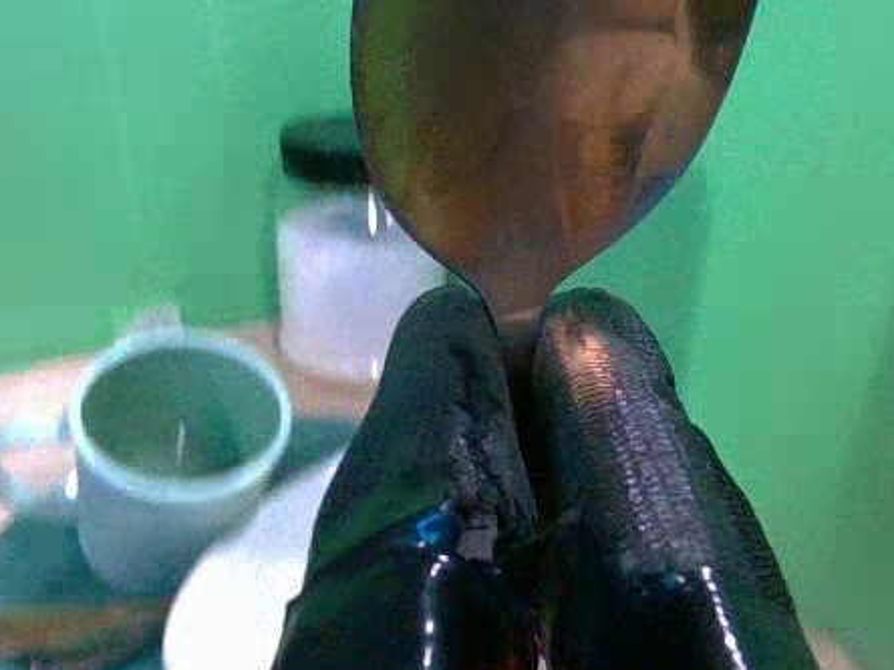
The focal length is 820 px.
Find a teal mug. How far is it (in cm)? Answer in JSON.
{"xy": [178, 419], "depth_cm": 32.2}
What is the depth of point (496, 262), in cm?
9.1
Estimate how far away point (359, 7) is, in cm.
8.0
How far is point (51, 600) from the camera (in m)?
0.299
